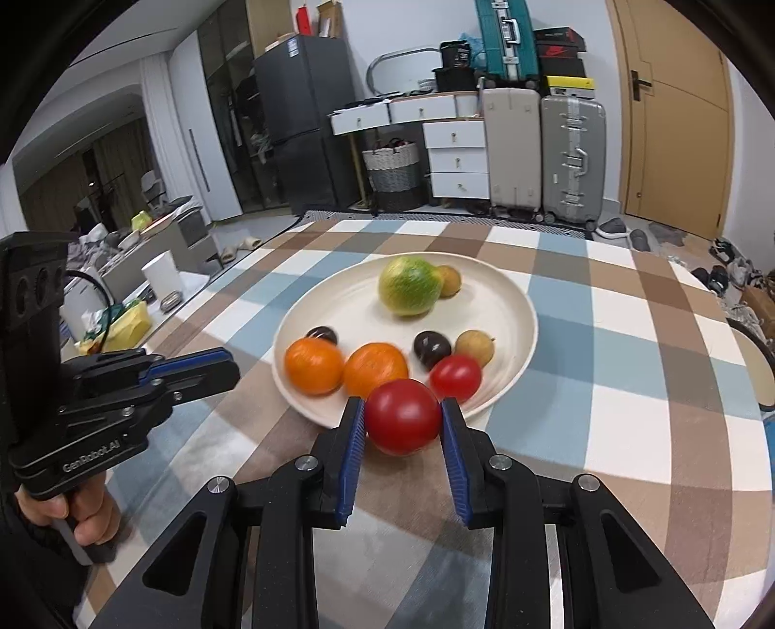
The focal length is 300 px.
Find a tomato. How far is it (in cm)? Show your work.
Position in the image: (402, 413)
Edges: (367, 433), (436, 399)
Size in pixels = √((436 - 367)² + (433 - 399)²) = 77 px
Actual size ≈ 3.0 cm
Depth = focal length × actual size / size in pixels = 300 × 3.0 / 77 = 11.7 cm
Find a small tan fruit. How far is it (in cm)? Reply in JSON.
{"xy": [474, 343], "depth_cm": 18.6}
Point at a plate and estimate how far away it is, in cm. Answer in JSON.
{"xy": [345, 302], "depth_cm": 27.8}
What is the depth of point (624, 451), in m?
0.132
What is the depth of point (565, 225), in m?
1.374
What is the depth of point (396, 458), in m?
0.163
